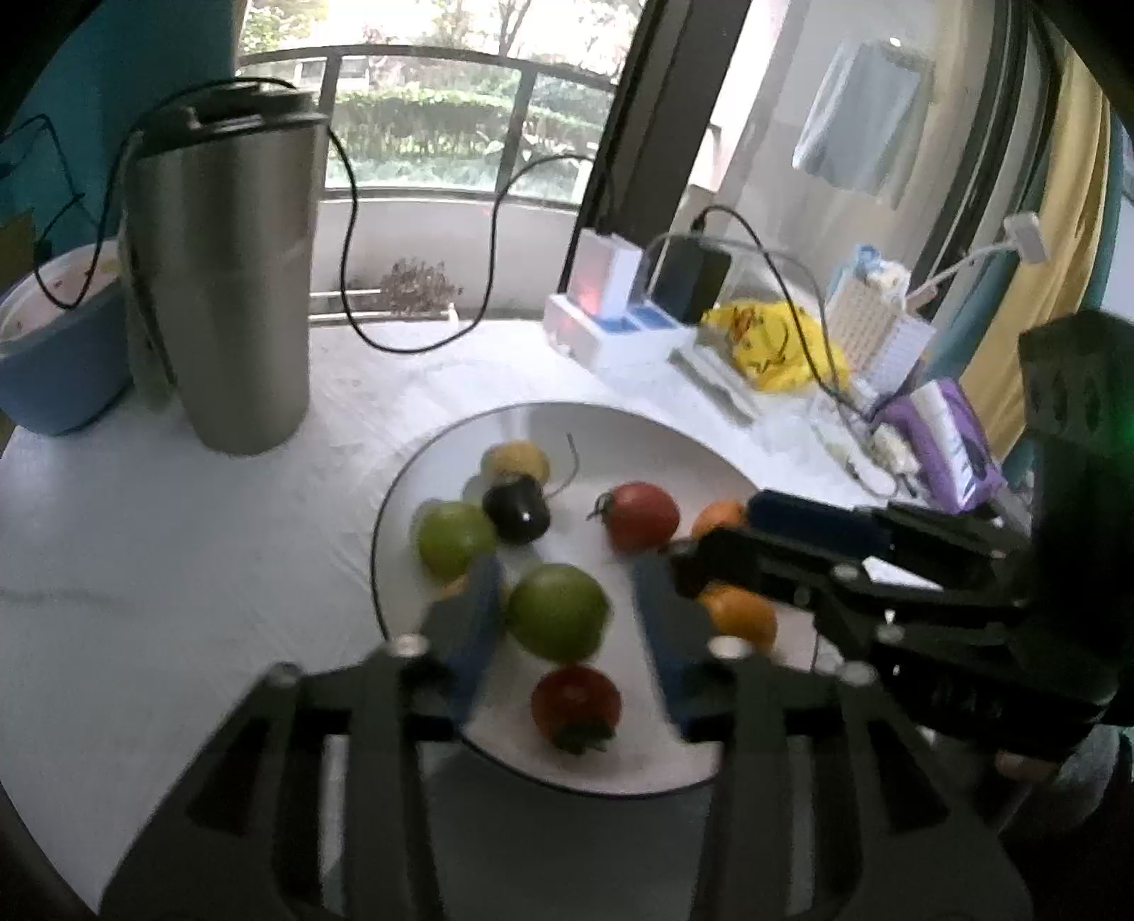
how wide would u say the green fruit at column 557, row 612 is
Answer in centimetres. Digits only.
2.5

